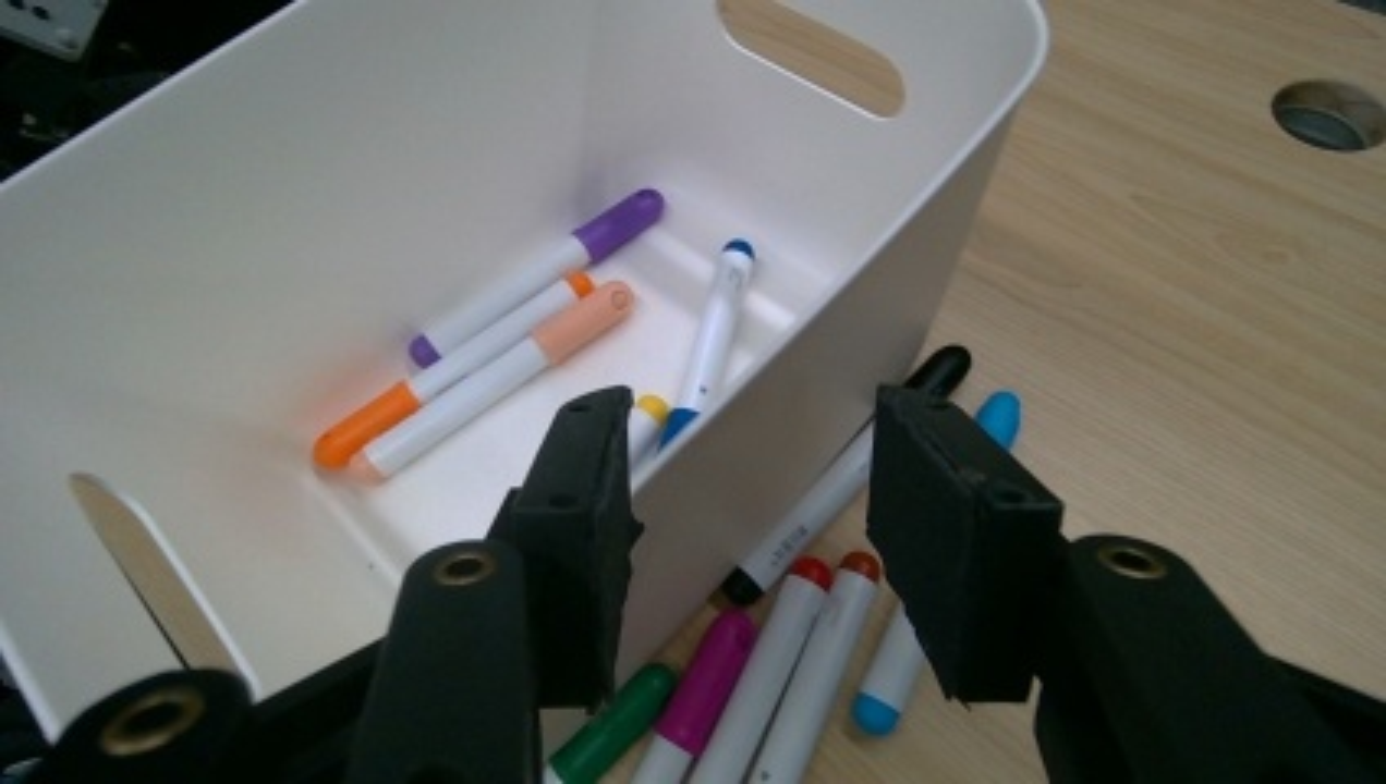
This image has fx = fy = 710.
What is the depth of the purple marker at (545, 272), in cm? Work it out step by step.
Real size ~ 13.2 cm
Edges: (413, 359), (662, 197)
Apparent size = sqrt((662 - 413)**2 + (359 - 197)**2) = 297 px
Distance = focal length * real size / apparent size = 710 * 13.2 / 297 = 31.6 cm
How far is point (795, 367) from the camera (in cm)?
14.9
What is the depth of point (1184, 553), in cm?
25.1
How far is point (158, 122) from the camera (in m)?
0.194
